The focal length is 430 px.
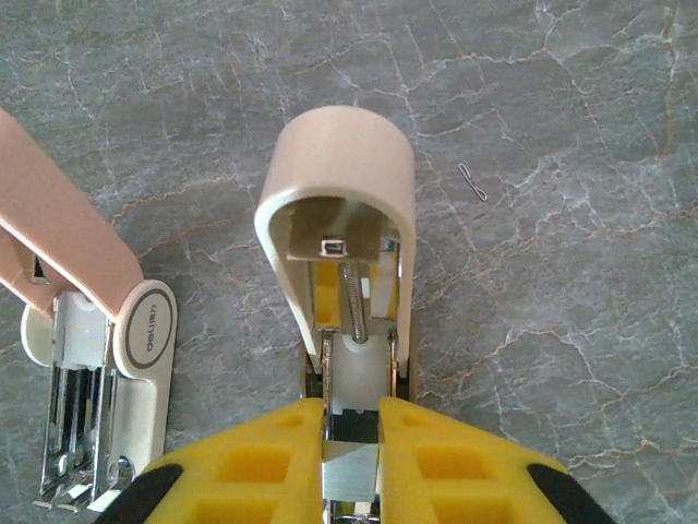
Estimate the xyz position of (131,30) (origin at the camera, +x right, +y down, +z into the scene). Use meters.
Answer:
(-0.069, -0.071, 0.131)

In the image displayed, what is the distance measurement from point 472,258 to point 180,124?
0.312ft

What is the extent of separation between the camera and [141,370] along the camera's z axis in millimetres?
110

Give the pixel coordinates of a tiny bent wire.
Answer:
(471, 182)

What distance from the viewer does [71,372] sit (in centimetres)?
10.9

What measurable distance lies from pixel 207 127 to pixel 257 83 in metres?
0.020

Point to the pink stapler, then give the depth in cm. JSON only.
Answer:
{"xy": [65, 229], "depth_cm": 8.4}

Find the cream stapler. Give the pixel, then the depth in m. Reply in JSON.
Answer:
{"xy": [344, 164], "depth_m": 0.053}

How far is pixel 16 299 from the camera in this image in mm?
132

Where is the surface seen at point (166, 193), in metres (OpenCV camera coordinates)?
(-0.057, -0.020, 0.128)

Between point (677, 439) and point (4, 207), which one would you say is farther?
point (677, 439)

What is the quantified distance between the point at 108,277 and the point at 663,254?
14.0cm

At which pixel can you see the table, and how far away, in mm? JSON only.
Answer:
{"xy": [567, 328], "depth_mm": 115}

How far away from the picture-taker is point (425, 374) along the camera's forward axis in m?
0.118

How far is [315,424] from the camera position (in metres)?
0.077

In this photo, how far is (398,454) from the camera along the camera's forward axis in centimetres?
6.7

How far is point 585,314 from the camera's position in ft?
0.375

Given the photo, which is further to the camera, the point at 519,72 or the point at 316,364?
the point at 519,72

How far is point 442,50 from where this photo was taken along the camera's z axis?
12.1cm

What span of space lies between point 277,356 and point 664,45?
0.137m

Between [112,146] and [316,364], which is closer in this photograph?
[316,364]
